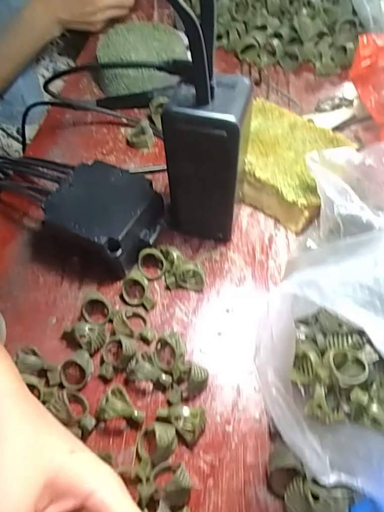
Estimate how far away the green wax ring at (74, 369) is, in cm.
28.0
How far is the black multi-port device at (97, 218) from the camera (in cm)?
33.3
